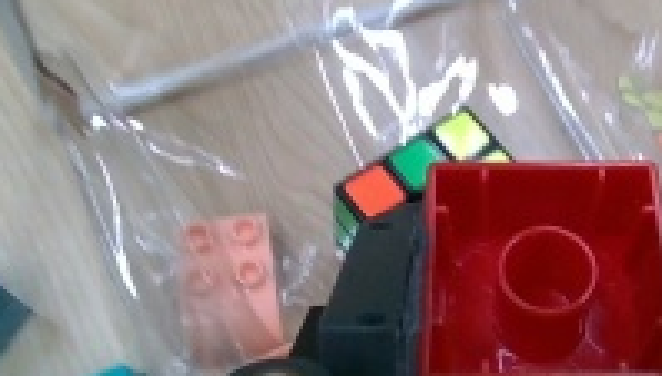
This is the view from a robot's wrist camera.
I'm trying to tell which is farther from the camera, point (227,231) or point (467,68).
Options: point (227,231) | point (467,68)
point (467,68)
How far off is the pink brick at (237,287) from whoever took this picture?
Options: 41.5 centimetres | 25.6 centimetres
25.6 centimetres
Kindly provide the distance between point (467,68) and the pink brick at (237,287).
Options: 24.7 centimetres | 8.1 centimetres | 43.1 centimetres | 14.1 centimetres
14.1 centimetres
In three-dimensional space, how far apart are point (148,224) and point (563,68)?
Options: 18.8 centimetres | 10.6 centimetres
18.8 centimetres
In this picture, how far from the camera is point (1,154)?
Options: 30.2 centimetres | 53.0 centimetres
30.2 centimetres
